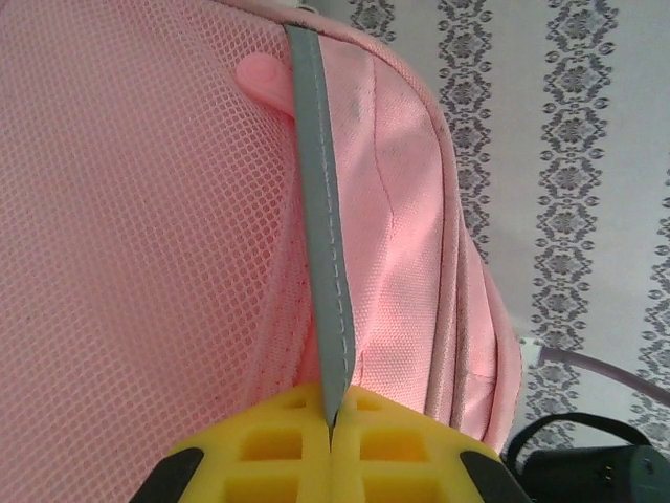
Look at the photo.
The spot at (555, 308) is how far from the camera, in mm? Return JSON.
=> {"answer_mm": 592}
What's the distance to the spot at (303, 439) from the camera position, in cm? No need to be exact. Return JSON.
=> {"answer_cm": 7}
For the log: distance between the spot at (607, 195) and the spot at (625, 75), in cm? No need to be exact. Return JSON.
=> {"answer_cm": 14}
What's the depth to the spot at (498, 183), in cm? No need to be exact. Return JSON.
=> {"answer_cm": 58}
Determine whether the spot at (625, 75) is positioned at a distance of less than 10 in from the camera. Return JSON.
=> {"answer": false}
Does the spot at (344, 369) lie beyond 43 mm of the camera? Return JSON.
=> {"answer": true}
